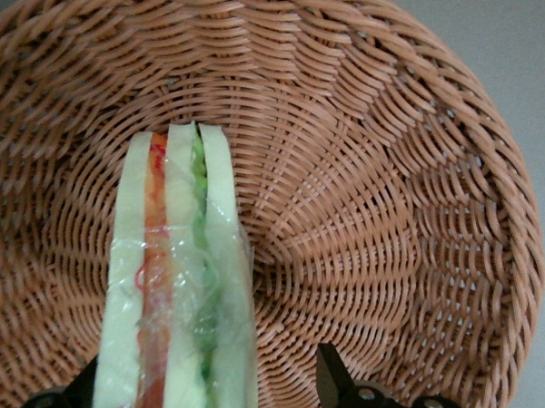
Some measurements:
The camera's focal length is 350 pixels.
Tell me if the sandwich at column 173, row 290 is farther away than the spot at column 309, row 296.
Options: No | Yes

No

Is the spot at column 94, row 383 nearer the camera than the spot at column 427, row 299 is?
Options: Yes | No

Yes

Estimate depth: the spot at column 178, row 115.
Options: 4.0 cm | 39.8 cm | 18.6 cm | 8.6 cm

18.6 cm

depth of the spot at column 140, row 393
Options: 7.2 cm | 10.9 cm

10.9 cm

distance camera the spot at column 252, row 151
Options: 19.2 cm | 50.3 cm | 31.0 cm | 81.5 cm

19.2 cm

